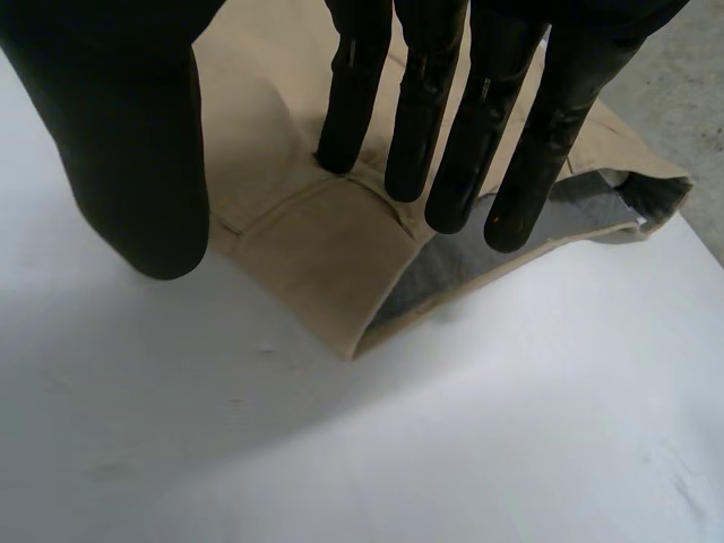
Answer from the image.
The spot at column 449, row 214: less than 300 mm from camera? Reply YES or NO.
YES
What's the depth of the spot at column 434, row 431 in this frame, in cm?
14 cm
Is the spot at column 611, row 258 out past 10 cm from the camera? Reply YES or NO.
YES
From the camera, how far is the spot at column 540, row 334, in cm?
20 cm
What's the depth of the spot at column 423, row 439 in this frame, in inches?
5 in
